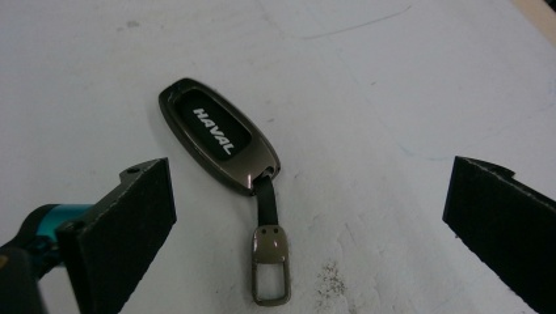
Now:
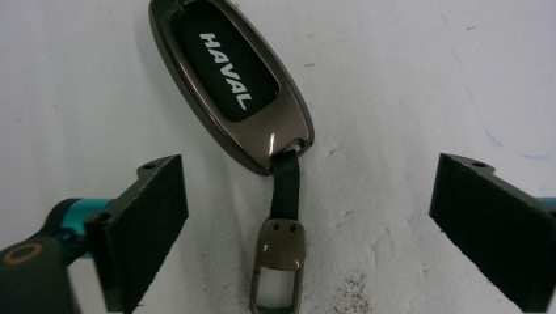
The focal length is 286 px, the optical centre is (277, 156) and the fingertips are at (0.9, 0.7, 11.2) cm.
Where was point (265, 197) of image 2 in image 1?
[252, 213]
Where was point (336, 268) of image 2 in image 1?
[314, 260]
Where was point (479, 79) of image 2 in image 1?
[387, 113]
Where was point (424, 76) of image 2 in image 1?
[350, 117]
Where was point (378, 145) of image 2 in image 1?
[328, 167]
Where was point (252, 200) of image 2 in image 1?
[243, 217]
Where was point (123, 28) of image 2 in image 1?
[139, 113]
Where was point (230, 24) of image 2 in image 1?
[213, 101]
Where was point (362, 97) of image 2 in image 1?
[310, 136]
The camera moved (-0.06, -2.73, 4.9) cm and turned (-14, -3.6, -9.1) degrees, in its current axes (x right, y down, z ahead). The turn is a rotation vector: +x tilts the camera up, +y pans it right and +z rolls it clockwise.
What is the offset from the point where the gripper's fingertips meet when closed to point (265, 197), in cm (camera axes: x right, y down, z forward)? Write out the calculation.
Same point in image 1: (252, 213)
Lens distortion: small
Corrected for the turn = (252, 213) rotated by (14, 3.6, 9.1) degrees = (267, 139)
Parallax in y = 139 - 197 = -58 px
Pixels from centre = 139 - 156 = -17 px
Depth = (focal length * move down - pixels from centre * move ahead) / parallax = (286 * (-2.73) - (-17) * 4.9) / (-58) = (-780.78 - (-83.3)) / (-58) = -697.48 / (-58) = 12.0 cm
Right of the camera = (x - centre x) * depth / focal length = (265 - 277) * 12.0 / 286 = -0.5 cm
Down from the camera = (y - centre y) * depth / focal length = (197 - 156) * 12.0 / 286 = 1.7 cm
From the fingertips = (right, down, depth) - fingertips = (-0.5, 1.7, 12.0) - (0.9, 0.7, 11.2) = (-1.4, 1.0, 0.8) cm
Is that point where the fingertips would close? maybe
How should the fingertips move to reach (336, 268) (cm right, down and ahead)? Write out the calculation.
Same point in image 1: (314, 260)
Lens distortion: small
Corrected for the turn = (314, 260) rotated by (14, 3.6, 9.1) degrees = (319, 192)
Parallax in y = 192 - 268 = -76 px
Pixels from centre = 192 - 156 = 36 px
Depth = (focal length * move down - pixels from centre * move ahead) / parallax = (286 * (-2.73) - 36 * 4.9) / (-76) = (-780.78 - 176.4) / (-76) = -957.18 / (-76) = 12.6 cm
Right of the camera = (x - centre x) * depth / focal length = (336 - 277) * 12.6 / 286 = 2.6 cm
Down from the camera = (y - centre y) * depth / focal length = (268 - 156) * 12.6 / 286 = 4.9 cm
From the fingertips = (right, down, depth) - fingertips = (2.6, 4.9, 12.6) - (0.9, 0.7, 11.2) = (1.7, 4.2, 1.4) cm
Is that point where the fingertips would close? no
